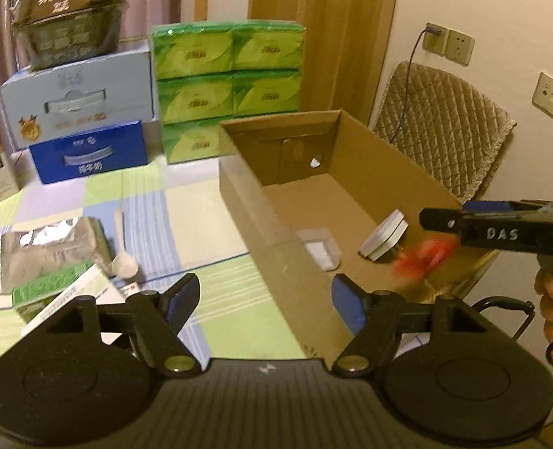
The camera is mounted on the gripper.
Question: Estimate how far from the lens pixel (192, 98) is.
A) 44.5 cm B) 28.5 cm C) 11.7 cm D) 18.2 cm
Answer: A) 44.5 cm

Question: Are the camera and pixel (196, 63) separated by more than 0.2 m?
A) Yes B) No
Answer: A) Yes

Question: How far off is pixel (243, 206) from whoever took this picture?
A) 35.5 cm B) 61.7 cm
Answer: A) 35.5 cm

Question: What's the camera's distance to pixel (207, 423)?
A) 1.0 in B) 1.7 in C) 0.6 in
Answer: B) 1.7 in

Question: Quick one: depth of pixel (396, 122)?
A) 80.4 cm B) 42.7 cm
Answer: A) 80.4 cm

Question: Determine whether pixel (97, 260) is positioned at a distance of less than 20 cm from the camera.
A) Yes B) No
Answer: B) No

